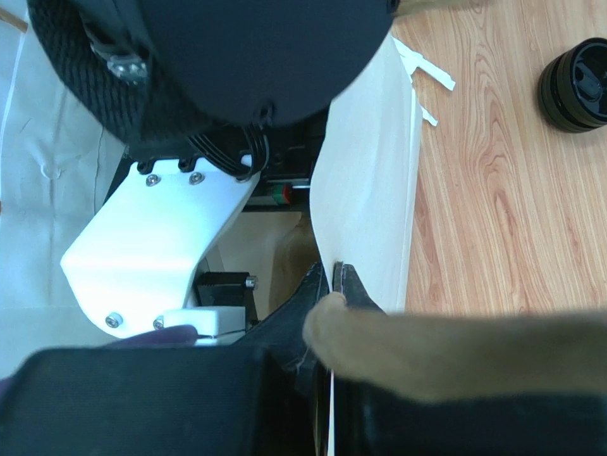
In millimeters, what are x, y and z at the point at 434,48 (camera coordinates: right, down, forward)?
(146, -198, 439)

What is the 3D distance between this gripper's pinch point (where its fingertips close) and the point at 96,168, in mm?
311

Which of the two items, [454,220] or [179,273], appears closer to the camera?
[179,273]

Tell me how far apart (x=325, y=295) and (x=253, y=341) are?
0.03 metres

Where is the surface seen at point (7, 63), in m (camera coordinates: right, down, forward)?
(-0.258, -0.144, 0.371)

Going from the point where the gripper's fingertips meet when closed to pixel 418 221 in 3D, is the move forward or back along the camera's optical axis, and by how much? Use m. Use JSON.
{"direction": "forward", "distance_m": 0.273}

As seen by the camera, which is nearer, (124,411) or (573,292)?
(124,411)

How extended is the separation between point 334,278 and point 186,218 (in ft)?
0.18

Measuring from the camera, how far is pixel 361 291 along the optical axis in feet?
0.37

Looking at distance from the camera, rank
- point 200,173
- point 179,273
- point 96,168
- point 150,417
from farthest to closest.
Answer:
point 96,168 > point 200,173 > point 179,273 > point 150,417

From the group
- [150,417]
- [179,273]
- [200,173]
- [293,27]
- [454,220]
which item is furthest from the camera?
[454,220]

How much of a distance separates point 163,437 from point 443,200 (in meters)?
0.43

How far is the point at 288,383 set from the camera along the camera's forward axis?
4.4 centimetres

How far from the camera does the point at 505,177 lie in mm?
438

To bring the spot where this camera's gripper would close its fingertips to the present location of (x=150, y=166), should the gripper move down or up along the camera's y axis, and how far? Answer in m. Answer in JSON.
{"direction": "up", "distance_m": 0.041}

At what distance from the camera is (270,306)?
1.308 ft

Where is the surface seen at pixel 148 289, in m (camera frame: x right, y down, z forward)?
(-0.051, 0.020, 0.138)

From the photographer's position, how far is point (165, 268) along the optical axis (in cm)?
13.2

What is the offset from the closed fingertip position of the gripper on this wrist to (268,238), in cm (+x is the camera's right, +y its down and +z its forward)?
(-4.2, -0.6, 25.4)

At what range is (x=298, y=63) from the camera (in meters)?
0.07

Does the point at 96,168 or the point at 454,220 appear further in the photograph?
the point at 454,220

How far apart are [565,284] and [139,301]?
1.511ft

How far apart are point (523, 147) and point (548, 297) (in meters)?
0.17

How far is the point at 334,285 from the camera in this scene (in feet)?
0.40

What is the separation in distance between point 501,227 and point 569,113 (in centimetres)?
13.9

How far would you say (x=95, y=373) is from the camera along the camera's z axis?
1.33 inches

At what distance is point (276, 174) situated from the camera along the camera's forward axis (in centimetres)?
15.7
